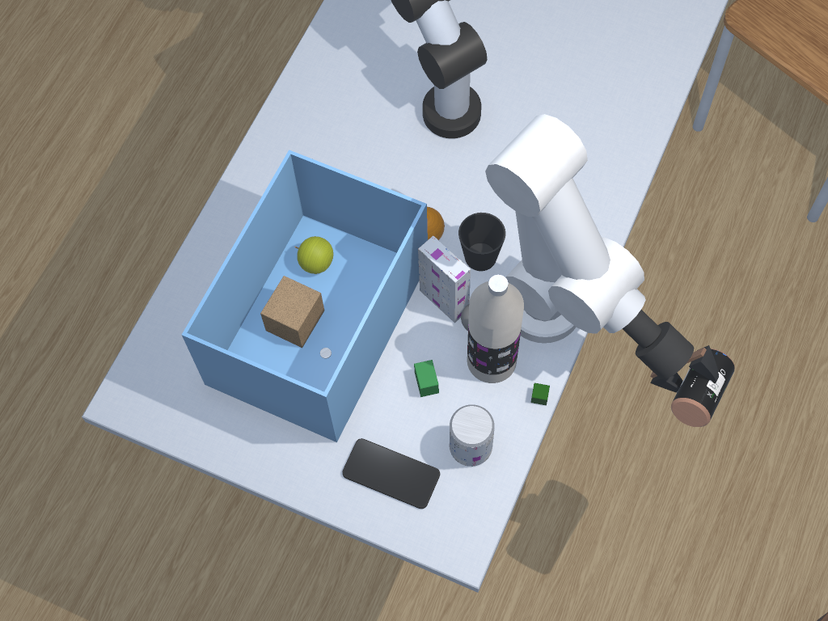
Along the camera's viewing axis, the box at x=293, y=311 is 2.23 m out.
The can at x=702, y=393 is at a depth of 2.04 m.
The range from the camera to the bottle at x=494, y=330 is 2.05 m.
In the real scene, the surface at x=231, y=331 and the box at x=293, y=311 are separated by 0.12 m, point to point.
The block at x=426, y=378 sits 2.22 m from the camera.
